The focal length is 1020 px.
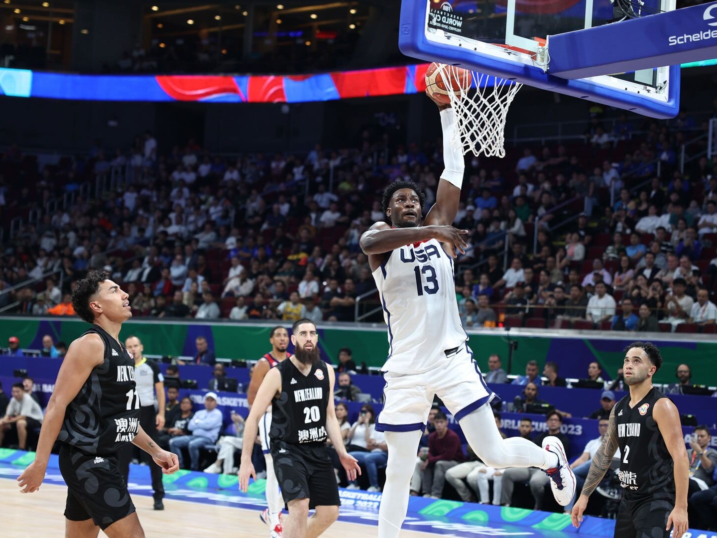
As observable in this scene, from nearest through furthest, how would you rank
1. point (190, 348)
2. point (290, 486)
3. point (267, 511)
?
point (290, 486), point (267, 511), point (190, 348)

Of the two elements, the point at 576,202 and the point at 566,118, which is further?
the point at 566,118

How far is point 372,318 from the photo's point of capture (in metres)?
16.8

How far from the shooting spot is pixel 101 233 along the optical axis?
2596 cm

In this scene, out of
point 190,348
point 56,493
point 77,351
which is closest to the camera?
point 77,351

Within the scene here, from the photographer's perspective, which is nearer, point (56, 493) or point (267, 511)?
point (267, 511)

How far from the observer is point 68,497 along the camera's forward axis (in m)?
5.30

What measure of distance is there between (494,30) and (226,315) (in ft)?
45.8

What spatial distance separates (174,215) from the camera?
84.5 feet

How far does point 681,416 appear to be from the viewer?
36.7 ft

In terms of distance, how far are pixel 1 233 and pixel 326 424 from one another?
22.1 meters

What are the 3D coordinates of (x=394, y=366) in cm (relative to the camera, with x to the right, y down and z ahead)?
(20, 54, 563)

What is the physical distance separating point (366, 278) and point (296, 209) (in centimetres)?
621

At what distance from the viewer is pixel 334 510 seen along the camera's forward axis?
7169 mm

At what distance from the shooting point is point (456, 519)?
36.9ft

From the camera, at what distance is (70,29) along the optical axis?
31.8m

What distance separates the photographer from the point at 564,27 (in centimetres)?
623

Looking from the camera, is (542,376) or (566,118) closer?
(542,376)

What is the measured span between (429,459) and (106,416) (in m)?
7.25

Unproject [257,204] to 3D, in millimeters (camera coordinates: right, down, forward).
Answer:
(-2416, -1548, 24622)

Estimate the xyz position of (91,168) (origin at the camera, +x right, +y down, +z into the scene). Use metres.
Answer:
(-7.82, -2.96, 30.30)

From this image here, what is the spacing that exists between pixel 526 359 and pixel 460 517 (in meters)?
3.88

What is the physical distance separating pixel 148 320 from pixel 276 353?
37.4 feet
